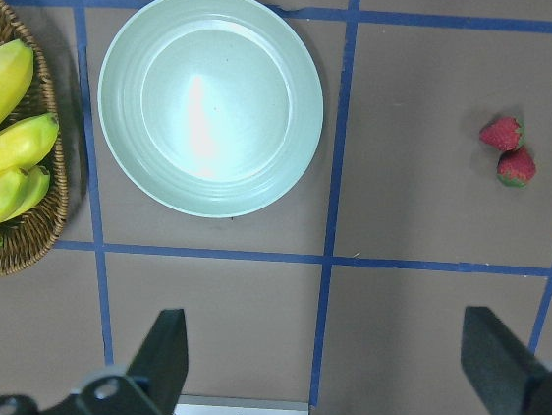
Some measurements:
3D distance between the spot at pixel (473, 263) and the spot at pixel (363, 13) - 0.271 metres
the spot at pixel (250, 251) camera range - 0.476 metres
depth excess of the spot at pixel (473, 263) over the spot at pixel (363, 13) - 0.080 metres
closest between the spot at pixel (103, 0) and the spot at pixel (322, 400) - The spot at pixel (103, 0)
